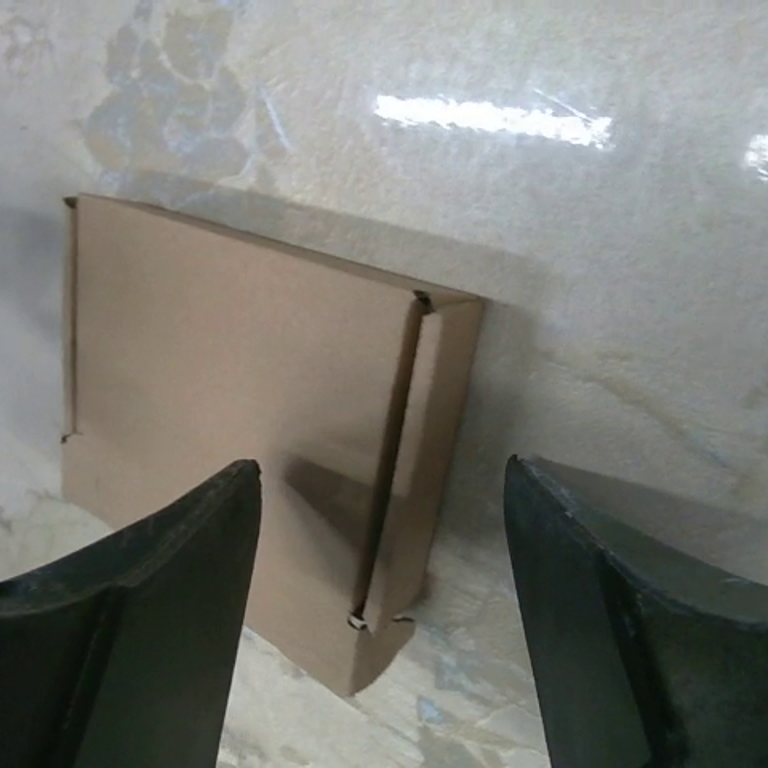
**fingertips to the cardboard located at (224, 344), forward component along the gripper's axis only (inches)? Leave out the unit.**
1.2

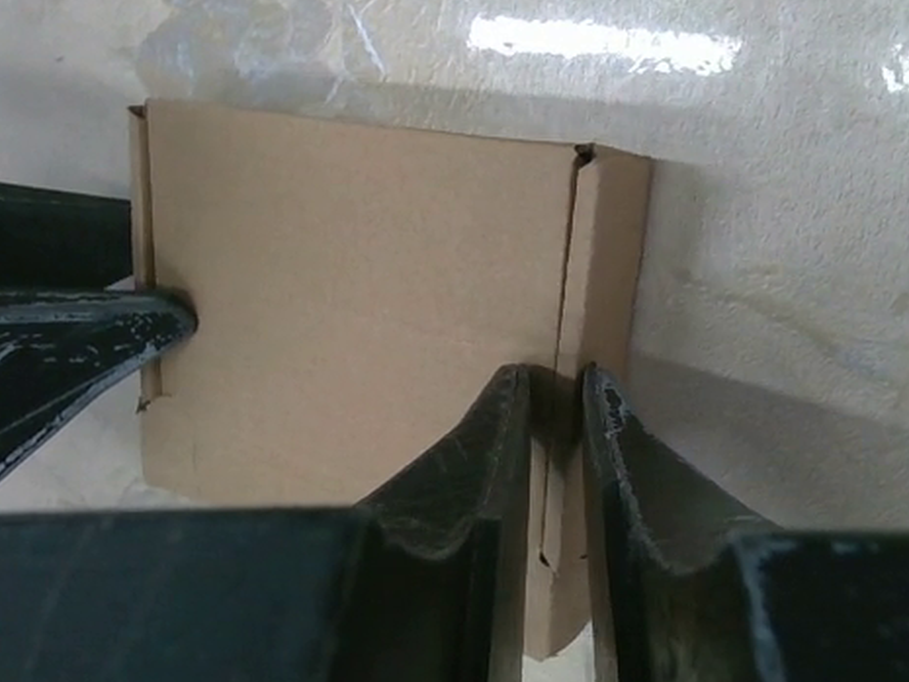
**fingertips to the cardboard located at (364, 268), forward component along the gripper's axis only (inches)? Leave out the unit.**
1.0

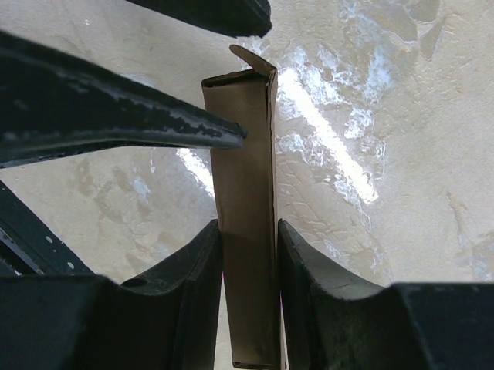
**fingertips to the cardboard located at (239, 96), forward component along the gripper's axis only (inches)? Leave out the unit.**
0.6

